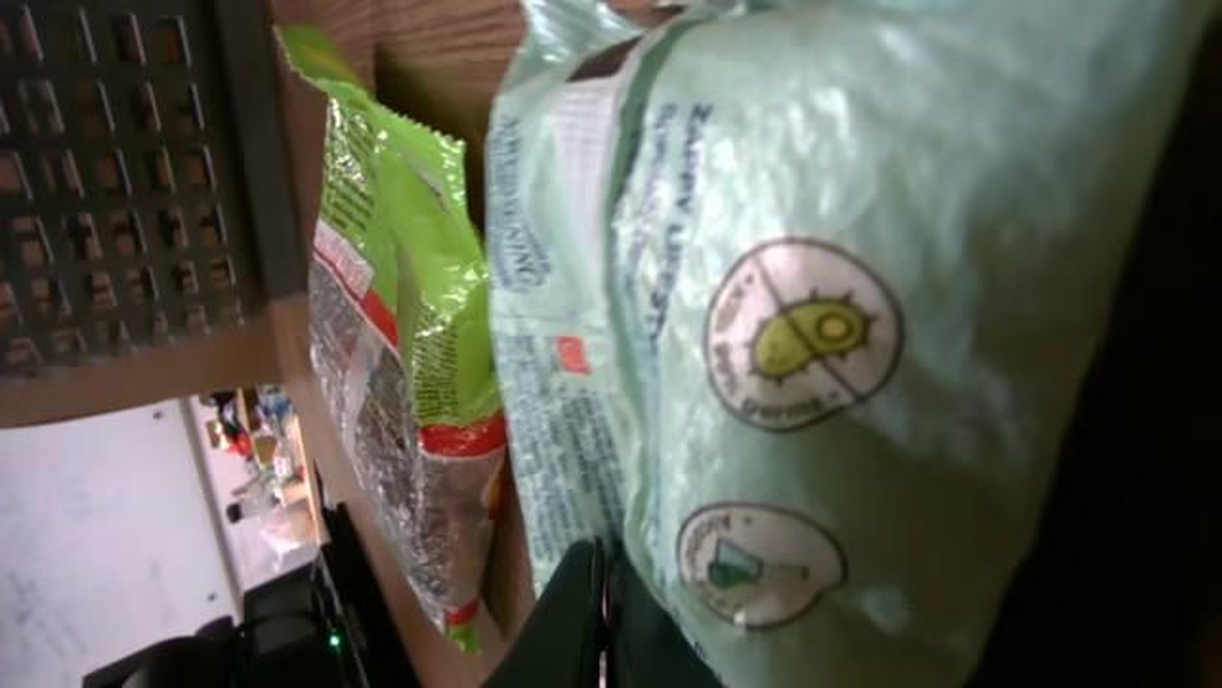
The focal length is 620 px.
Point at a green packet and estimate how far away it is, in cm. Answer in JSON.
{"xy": [816, 188], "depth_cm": 4.9}
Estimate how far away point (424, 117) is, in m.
0.176
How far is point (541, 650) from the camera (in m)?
0.061
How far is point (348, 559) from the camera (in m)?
0.476
